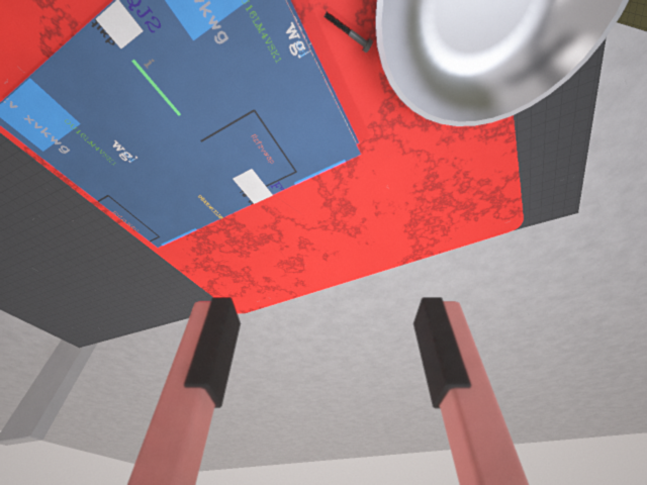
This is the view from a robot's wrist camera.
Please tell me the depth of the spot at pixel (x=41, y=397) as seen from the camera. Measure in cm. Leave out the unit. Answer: 137.0
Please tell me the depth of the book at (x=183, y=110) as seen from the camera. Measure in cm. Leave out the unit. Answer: 20.8
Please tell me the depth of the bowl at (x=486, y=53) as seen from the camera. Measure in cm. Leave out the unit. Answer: 19.5
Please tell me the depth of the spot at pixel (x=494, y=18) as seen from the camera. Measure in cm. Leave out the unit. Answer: 18.3
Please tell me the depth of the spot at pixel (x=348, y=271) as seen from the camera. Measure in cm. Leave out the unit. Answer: 35.1
